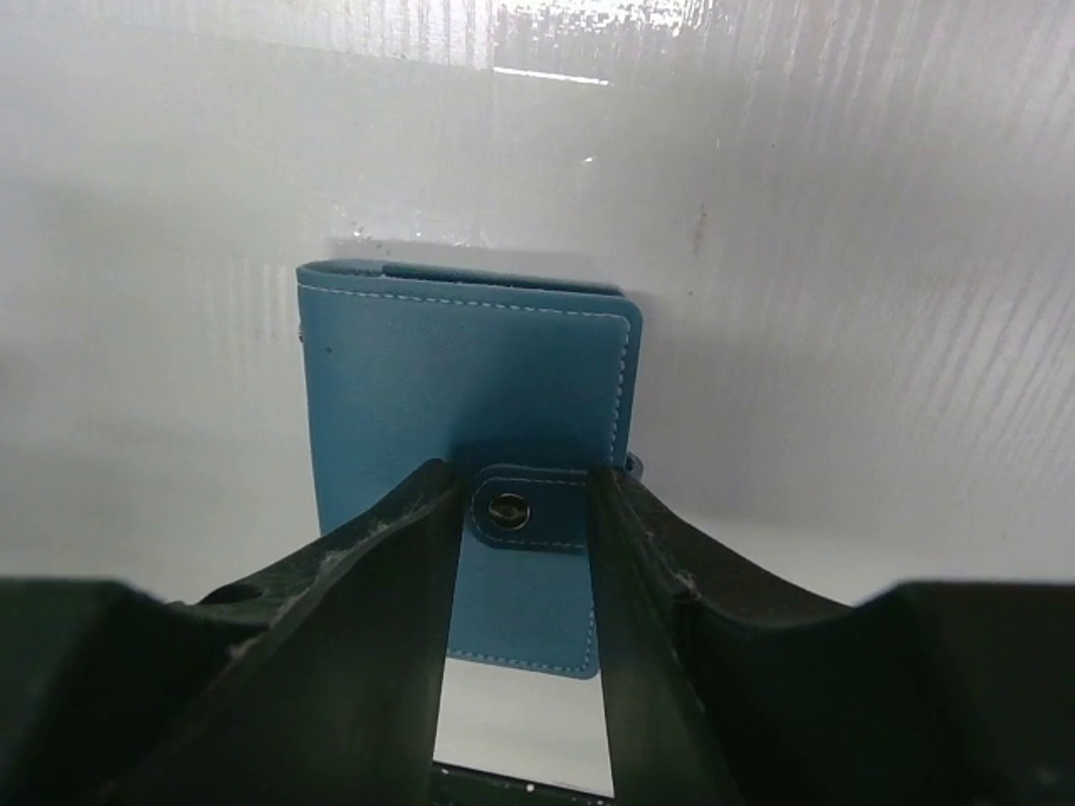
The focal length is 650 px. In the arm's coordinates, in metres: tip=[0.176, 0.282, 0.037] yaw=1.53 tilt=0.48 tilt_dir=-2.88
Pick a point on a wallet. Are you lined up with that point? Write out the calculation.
Wallet: at (498, 376)
Going straight down, the gripper lands at: (528, 491)
Error right in the image ≈ -0.007 m
Error up in the image ≈ 0.027 m
Image right, in the arm's axes = (cos(yaw), sin(yaw)) = (cos(1.53), sin(1.53)) = (0.041, 0.999)
Image up, in the arm's axes = (-sin(yaw), cos(yaw)) = (-0.999, 0.041)
Move = error right × image right + error up × image up = -0.007 × (0.041, 0.999) + 0.027 × (-0.999, 0.041) = (-0.027, -0.006) m
New position = tip + move = (0.176, 0.282) + (-0.027, -0.006) = (0.149, 0.276) m
Length of the move = √((-0.027)² + (-0.006)²) = 0.028 m
Lined up (within 0.02 m)? 0.028 ≥ 0.02, so no
